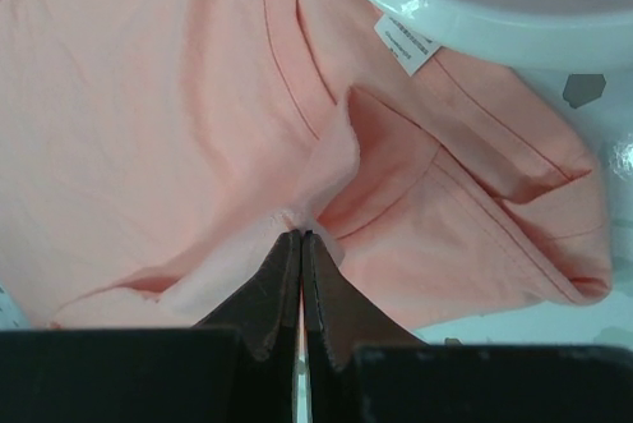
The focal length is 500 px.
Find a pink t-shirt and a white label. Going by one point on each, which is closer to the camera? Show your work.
Pink t-shirt: at (178, 95), depth ≈ 29.9 cm
White label: at (411, 47), depth ≈ 20.7 cm
Compare the depths: 20.7 < 29.9
Answer: white label
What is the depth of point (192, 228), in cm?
34.8
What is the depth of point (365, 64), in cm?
22.3
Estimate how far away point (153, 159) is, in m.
0.340
